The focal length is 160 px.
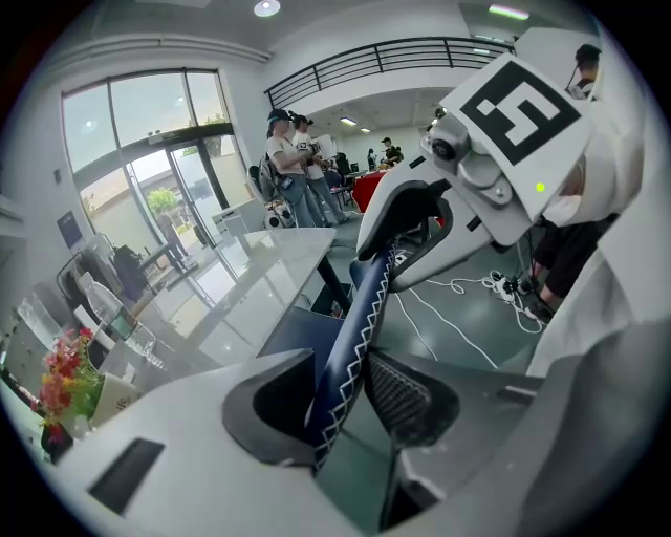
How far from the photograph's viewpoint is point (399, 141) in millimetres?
4856

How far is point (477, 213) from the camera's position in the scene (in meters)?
0.08

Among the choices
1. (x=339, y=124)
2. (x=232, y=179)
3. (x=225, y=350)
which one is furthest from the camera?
(x=339, y=124)

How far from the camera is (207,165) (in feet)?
8.04

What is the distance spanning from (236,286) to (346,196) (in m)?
3.79

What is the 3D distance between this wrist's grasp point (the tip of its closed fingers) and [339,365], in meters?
0.02

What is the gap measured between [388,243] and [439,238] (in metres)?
0.06

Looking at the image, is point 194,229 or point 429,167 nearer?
point 429,167

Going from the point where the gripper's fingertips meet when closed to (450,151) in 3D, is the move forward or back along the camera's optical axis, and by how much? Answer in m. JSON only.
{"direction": "back", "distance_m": 0.037}

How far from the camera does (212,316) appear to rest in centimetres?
28.1

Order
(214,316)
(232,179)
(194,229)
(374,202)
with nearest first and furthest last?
(374,202) → (214,316) → (194,229) → (232,179)

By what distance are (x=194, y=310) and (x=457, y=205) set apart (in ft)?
1.68

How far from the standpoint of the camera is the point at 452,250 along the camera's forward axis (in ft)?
0.31

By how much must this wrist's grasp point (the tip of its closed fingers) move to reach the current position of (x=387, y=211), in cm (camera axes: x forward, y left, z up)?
(1.9, -3.4, 10.5)

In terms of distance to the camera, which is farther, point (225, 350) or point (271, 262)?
point (271, 262)

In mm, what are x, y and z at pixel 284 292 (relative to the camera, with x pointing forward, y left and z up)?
(296, 105, -42)

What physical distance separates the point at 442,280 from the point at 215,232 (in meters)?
4.08

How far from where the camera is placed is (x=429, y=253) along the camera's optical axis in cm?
10.5

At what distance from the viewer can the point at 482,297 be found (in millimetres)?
922

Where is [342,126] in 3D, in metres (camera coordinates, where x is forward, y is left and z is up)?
(4.601, -0.129, 5.260)

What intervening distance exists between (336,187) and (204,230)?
296.4cm

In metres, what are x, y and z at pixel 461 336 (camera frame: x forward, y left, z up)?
(0.775, -0.743, -0.399)

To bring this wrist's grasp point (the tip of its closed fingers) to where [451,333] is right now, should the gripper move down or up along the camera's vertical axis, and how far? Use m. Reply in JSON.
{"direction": "down", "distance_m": 0.331}

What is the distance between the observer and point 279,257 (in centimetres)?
41.6

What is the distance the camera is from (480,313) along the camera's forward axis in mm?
841

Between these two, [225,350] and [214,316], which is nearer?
[225,350]

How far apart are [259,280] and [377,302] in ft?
1.05
